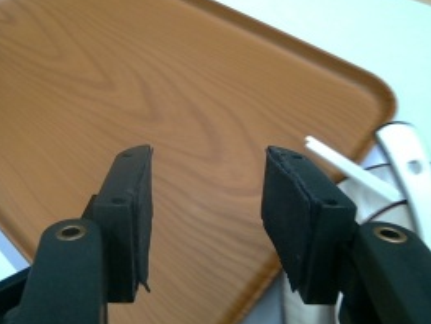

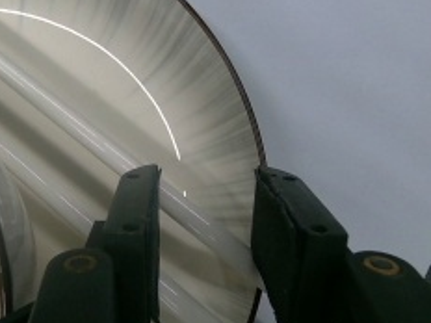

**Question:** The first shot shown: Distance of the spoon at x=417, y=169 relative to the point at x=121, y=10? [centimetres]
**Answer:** 29.9

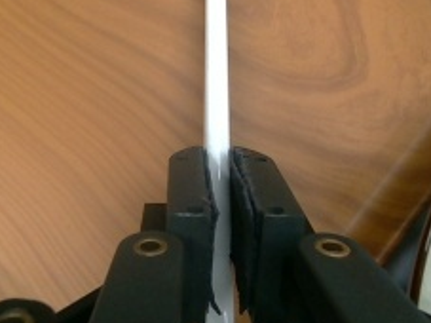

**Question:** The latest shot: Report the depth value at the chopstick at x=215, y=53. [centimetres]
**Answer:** 11.0

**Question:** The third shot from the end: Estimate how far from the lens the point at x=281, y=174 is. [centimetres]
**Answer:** 9.4

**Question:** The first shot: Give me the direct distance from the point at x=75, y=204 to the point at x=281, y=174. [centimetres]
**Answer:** 16.0

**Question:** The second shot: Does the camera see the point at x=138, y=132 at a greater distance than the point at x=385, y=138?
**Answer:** No.

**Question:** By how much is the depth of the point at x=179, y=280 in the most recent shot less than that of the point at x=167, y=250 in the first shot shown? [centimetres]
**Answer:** 13.9

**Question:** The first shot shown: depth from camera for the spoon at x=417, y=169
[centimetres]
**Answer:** 14.7

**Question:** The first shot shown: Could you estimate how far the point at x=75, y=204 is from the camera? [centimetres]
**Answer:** 21.4

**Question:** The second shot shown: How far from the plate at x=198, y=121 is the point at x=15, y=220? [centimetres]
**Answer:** 6.8

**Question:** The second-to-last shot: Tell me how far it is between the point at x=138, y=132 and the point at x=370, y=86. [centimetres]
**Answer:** 9.2

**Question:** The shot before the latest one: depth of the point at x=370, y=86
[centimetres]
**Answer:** 16.4

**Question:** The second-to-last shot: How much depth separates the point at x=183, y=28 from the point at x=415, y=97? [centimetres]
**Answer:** 4.4

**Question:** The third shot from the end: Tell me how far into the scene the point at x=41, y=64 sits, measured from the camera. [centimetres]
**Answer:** 28.8

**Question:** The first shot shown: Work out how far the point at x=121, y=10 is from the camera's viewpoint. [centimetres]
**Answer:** 34.0

